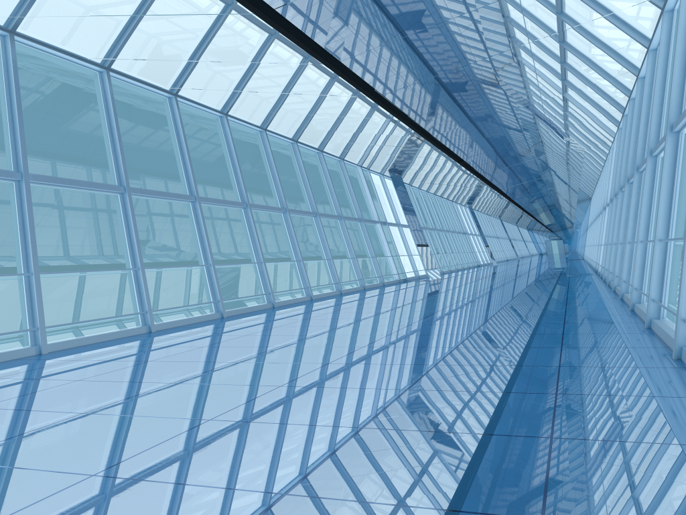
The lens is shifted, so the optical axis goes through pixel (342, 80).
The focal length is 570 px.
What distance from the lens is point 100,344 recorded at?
753 centimetres

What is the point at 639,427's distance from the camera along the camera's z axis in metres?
2.95

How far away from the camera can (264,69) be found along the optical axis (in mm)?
8821

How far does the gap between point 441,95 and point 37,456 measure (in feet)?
27.8

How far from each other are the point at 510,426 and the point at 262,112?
33.9ft

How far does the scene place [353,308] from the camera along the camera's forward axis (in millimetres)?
10886

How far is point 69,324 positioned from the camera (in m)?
7.44

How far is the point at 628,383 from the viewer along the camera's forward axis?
12.8 ft

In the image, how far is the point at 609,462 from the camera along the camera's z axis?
8.19 feet

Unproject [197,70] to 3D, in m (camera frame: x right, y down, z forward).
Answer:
(-2.44, -0.18, 9.52)

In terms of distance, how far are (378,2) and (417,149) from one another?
380 inches

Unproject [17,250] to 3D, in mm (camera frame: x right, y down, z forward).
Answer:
(-26768, 13967, 46681)

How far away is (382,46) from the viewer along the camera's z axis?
7.85 m

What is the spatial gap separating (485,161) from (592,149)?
5022mm

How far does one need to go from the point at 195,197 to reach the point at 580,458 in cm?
970

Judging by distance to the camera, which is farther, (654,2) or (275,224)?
(275,224)

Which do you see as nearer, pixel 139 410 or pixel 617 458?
pixel 617 458

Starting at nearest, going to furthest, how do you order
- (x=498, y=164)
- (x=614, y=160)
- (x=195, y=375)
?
1. (x=195, y=375)
2. (x=614, y=160)
3. (x=498, y=164)

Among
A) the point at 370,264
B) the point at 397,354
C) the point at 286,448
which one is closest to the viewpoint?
the point at 286,448

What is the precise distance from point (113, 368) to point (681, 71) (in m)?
7.21

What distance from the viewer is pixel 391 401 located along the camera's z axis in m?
3.75

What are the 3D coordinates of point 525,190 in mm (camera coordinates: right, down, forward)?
(9073, 5438, 28190)

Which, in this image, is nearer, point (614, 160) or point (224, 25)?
point (224, 25)
